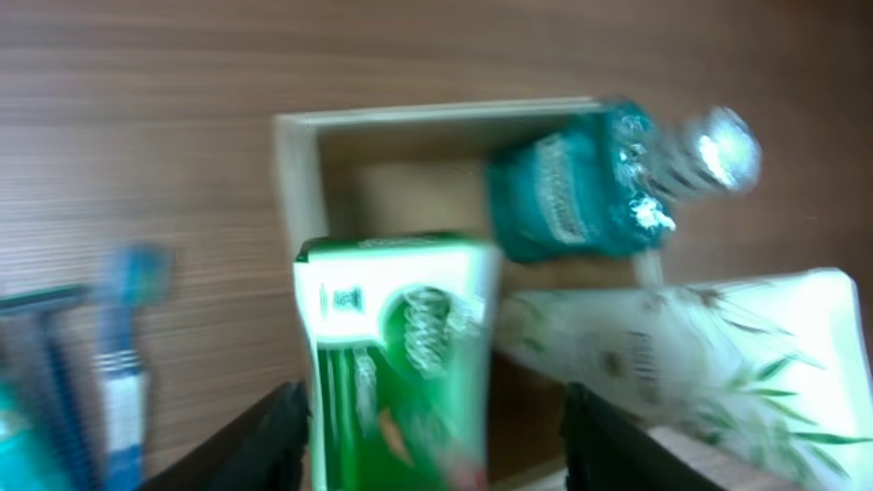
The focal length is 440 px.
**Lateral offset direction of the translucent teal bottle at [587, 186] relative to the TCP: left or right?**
Right

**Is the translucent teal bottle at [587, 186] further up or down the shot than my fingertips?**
Up

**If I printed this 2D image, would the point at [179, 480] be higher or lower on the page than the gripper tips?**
Lower

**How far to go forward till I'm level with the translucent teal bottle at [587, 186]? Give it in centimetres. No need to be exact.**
Approx. 14cm

